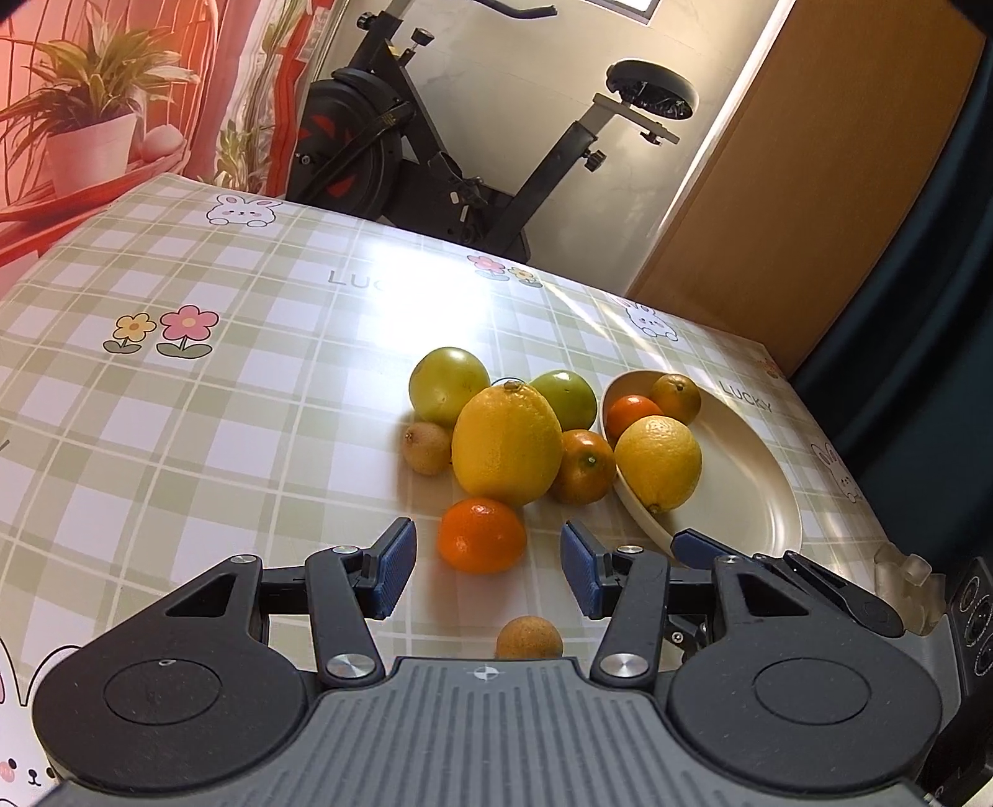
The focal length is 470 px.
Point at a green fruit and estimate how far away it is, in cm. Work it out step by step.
Pixel: (446, 377)
Opposite edges: (418, 414), (471, 354)
Size in pixels = √((471 − 418)² + (414 − 354)²) = 80 px
Actual size ≈ 4.4 cm
Depth = focal length × actual size / size in pixels = 470 × 4.4 / 80 = 25.9 cm
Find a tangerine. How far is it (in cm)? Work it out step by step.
Pixel: (481, 536)
Opposite edges: (437, 535), (525, 535)
Size in pixels = 525 − 437 = 88 px
Actual size ≈ 4.0 cm
Depth = focal length × actual size / size in pixels = 470 × 4.0 / 88 = 21.4 cm
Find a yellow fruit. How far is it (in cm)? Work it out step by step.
Pixel: (508, 435)
Opposite edges: (455, 427), (561, 456)
Size in pixels = √((561 − 455)² + (456 − 427)²) = 110 px
Actual size ≈ 5.2 cm
Depth = focal length × actual size / size in pixels = 470 × 5.2 / 110 = 22.2 cm
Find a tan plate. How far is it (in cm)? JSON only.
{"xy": [743, 503], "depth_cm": 32.2}
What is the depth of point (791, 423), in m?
0.476
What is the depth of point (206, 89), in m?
0.455
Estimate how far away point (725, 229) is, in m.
0.577
